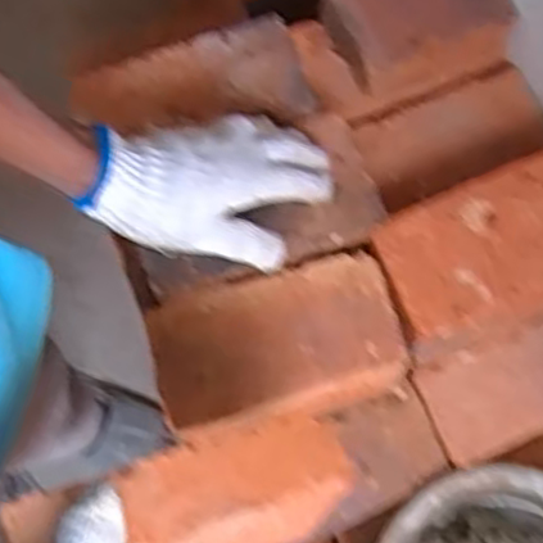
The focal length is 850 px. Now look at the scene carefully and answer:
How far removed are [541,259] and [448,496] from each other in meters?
0.24

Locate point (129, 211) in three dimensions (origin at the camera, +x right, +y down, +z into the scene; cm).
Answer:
(-9.2, -3.9, 55.3)

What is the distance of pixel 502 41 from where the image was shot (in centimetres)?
75.4

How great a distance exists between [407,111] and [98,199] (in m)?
0.32

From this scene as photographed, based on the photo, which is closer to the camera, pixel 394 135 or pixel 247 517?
pixel 247 517

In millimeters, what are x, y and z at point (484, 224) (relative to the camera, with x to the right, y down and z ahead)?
(169, -38, 665)

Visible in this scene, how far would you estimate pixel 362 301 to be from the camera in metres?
0.66

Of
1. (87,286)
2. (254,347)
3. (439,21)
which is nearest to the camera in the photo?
(254,347)

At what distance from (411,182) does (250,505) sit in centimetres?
35.0

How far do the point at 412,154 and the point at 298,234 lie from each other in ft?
0.50

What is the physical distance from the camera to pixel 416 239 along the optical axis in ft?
2.19

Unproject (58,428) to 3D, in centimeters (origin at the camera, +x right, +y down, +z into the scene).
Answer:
(-17.9, 13.2, 72.8)

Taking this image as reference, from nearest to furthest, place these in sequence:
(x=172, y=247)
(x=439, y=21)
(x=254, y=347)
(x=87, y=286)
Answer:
(x=172, y=247)
(x=254, y=347)
(x=439, y=21)
(x=87, y=286)

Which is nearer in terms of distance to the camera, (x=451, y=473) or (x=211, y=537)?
(x=211, y=537)

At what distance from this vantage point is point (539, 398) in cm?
78.1

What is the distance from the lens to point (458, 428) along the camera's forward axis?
78.2 centimetres

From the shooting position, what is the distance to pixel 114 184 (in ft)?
1.79

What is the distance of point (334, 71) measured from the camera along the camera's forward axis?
750mm

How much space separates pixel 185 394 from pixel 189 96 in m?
0.24

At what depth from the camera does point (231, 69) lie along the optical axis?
0.69 metres

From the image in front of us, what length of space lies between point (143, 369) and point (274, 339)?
673 mm

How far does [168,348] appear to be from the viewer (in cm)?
66.2

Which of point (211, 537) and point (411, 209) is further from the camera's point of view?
point (411, 209)
